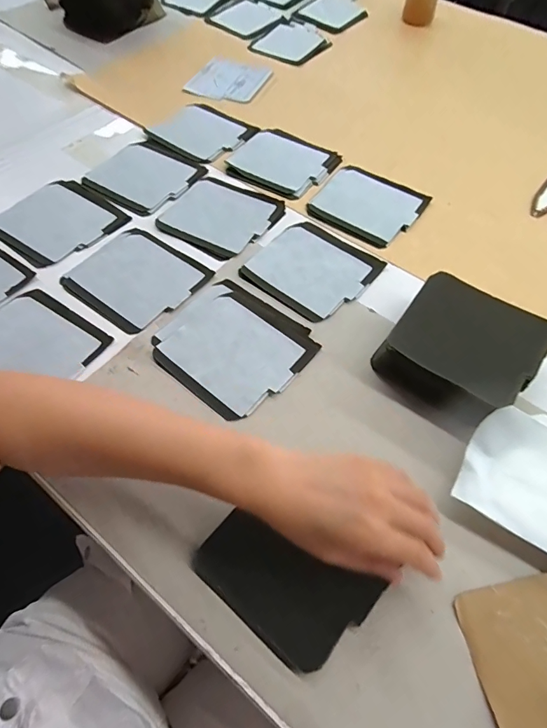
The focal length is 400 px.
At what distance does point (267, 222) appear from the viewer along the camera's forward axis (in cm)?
55.7

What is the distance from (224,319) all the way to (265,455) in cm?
21.1

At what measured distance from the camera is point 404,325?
41.5cm

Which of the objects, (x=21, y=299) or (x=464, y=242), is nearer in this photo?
(x=21, y=299)

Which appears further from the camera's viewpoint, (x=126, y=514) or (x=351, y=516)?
(x=126, y=514)

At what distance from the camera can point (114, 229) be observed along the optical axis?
54.1 centimetres

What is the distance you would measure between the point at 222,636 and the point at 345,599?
0.101 meters

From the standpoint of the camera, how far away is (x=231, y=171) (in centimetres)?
61.2

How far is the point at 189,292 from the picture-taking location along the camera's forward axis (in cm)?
48.8

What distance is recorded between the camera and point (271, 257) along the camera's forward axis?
0.526 metres

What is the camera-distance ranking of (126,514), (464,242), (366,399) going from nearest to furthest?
(126,514) → (366,399) → (464,242)

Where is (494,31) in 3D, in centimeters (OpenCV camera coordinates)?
(43.6, -65.7, 78.7)

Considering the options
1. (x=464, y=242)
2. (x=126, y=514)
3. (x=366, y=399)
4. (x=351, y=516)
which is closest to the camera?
(x=351, y=516)

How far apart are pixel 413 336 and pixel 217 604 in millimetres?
304

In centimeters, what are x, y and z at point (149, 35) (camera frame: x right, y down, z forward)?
(-25.6, -68.0, 82.6)

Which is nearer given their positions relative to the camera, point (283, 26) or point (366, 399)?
point (366, 399)

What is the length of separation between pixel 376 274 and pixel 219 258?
0.667 feet

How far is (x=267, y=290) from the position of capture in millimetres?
501

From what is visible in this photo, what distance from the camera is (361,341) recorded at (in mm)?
463

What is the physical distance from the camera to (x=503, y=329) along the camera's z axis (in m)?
0.416

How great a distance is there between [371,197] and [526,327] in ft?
0.949

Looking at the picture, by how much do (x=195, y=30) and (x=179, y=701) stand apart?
1.123 meters

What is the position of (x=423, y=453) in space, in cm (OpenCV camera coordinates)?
(15.2, 9.0, 40.8)
